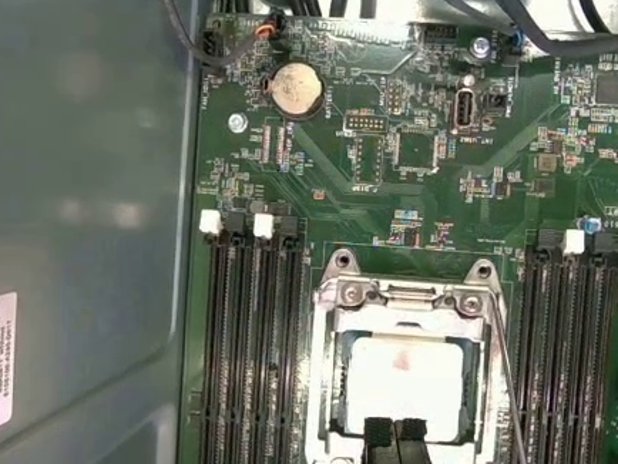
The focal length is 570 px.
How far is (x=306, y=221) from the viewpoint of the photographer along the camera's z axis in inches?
8.98

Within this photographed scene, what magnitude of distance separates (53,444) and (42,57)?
99mm

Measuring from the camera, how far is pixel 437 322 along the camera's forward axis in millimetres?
214

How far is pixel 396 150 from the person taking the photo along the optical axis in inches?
8.74

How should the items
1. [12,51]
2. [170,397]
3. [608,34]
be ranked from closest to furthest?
1. [12,51]
2. [608,34]
3. [170,397]

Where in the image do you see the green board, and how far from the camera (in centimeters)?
[482, 190], 21.7 centimeters

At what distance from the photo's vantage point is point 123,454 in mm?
201

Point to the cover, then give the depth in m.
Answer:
(402, 293), 0.217 m

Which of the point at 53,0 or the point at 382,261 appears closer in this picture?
the point at 53,0

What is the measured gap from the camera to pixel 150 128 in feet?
0.65

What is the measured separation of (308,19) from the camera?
226 millimetres

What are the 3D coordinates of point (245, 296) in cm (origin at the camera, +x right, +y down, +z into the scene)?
(-2.5, 2.6, 23.1)

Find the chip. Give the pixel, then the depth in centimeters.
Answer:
[405,387], 21.6 centimeters

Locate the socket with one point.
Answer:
(332, 406)

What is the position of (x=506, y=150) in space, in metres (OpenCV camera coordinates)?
(0.077, -0.032, 0.215)

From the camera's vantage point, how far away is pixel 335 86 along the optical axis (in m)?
0.23

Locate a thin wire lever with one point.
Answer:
(511,403)

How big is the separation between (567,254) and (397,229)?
2.53 inches

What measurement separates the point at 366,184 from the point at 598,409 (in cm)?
12.6

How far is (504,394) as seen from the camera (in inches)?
8.53

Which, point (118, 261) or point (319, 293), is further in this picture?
point (319, 293)

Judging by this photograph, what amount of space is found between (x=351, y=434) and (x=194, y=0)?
0.593 ft
